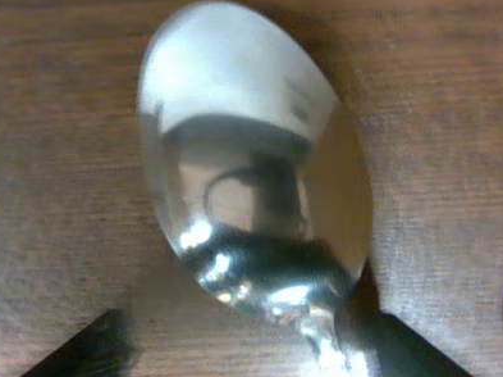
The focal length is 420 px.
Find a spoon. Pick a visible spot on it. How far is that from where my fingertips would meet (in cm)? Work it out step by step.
Where the fingertips would meet: pixel (245, 331), depth ≈ 9.5 cm
Spoon: pixel (254, 155), depth ≈ 7.7 cm
Ahead = object depth - fingertip depth = 7.7 - 9.5 = -1.8 cm
Right of the fingertips ≈ 0.2 cm
Down from the fingertips ≈ -3.9 cm
Total distance = √(ahead² + right² + down²) = √((-1.8)² + 0.2² + (-3.9)²) = 4.3 cm
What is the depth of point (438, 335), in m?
0.098
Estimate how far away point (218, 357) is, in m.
0.099
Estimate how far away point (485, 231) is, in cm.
9.3
